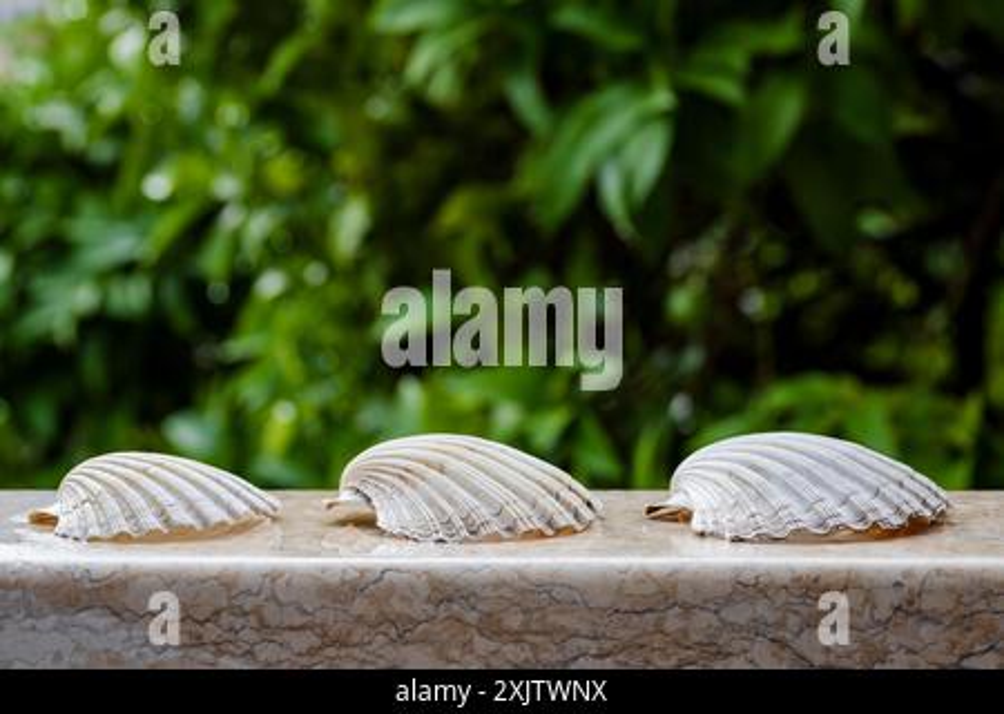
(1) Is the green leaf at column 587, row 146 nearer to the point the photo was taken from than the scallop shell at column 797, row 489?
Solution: Nope.
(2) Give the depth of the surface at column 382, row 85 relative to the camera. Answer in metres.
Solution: 1.606m.
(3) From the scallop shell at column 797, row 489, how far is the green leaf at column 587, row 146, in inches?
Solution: 19.3in.
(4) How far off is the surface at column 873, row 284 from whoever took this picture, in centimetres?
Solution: 163.5cm.
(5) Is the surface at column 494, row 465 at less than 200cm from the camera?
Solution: Yep.
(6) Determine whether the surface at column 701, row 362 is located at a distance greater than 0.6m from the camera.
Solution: Yep.
